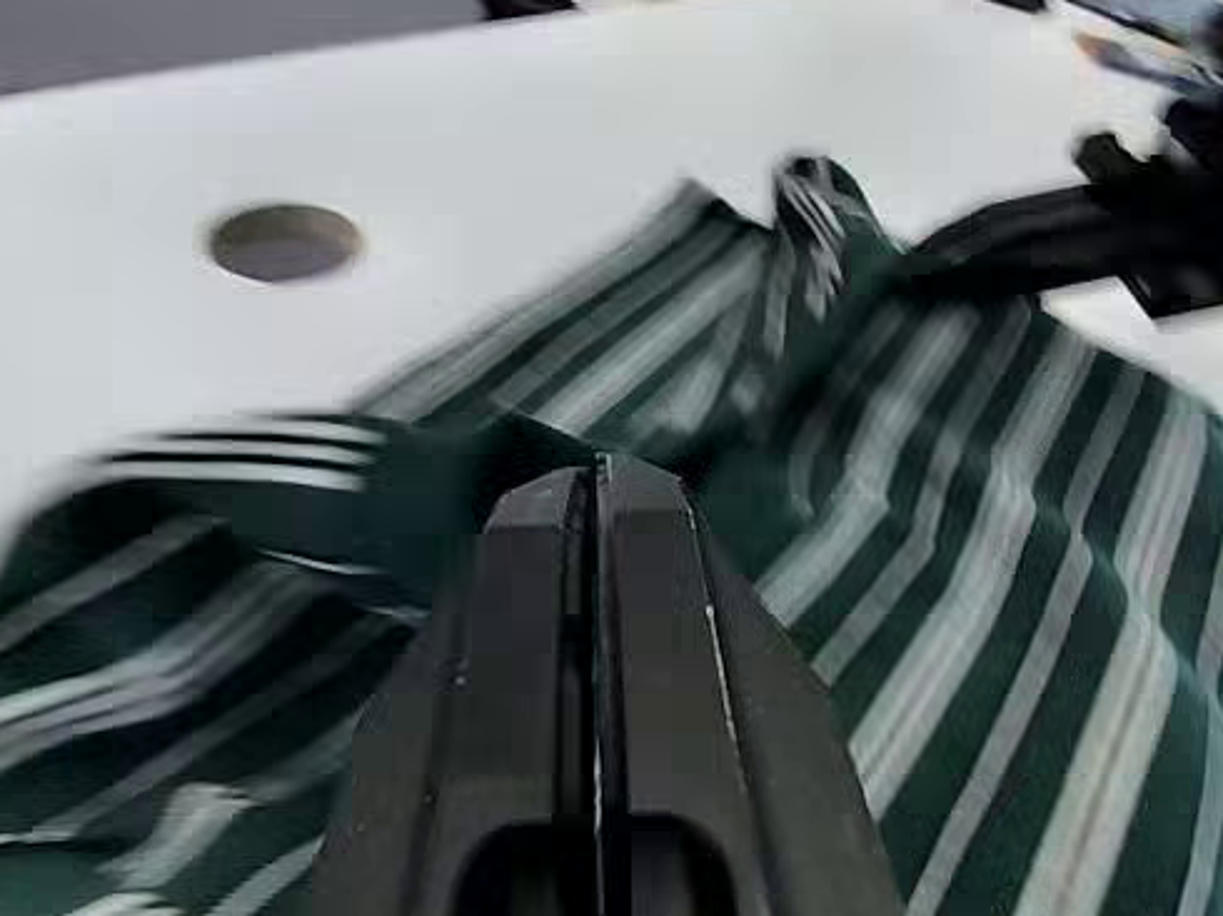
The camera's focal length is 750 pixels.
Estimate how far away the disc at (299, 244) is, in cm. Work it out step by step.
Physical span ≈ 6.3 cm
Edges: (208, 244), (363, 244)
Span in pixels = 363 - 208 = 155 px
Distance = focal length * physical span / span in pixels = 750 * 6.3 / 155 = 30.5 cm
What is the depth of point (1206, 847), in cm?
18.6
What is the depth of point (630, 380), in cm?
27.1
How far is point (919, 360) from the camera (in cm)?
28.7
